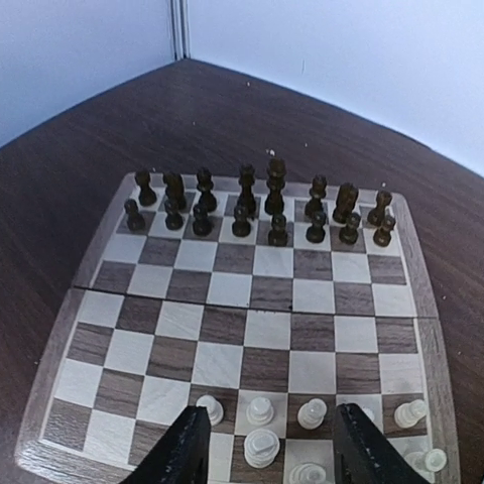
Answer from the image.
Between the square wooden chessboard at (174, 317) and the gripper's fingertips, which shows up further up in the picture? the square wooden chessboard at (174, 317)
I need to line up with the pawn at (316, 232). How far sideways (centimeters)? 3.8 right
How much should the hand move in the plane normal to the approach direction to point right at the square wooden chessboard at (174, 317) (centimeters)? 6.6 left; 5.5 down
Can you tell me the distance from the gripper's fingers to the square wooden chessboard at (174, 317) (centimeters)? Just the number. 15.2
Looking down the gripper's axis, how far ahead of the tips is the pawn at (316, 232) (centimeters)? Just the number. 19.4
